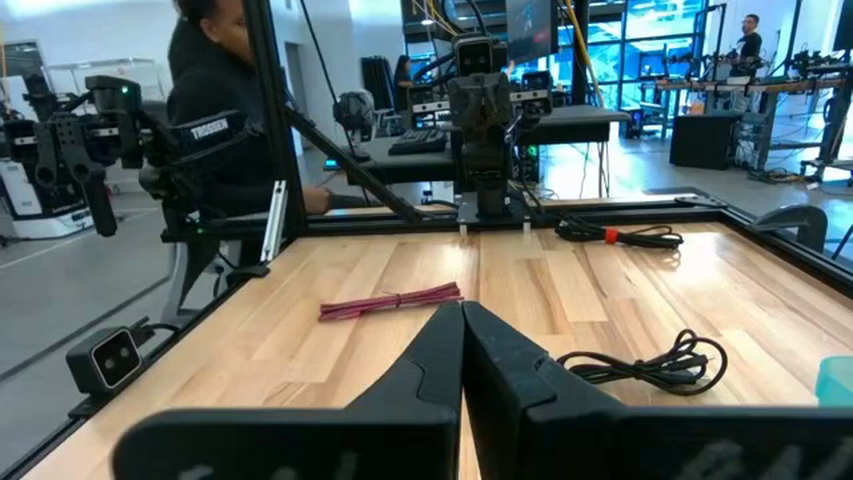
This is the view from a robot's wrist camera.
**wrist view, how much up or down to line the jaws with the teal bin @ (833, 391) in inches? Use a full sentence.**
The up/down offset of the teal bin @ (833, 391) from the tool axis, in the gripper's frame, is 4.5 inches down.

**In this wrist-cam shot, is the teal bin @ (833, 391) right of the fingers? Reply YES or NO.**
YES

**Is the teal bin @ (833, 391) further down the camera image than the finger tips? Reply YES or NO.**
YES.

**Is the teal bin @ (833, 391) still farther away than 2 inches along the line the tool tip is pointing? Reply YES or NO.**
YES

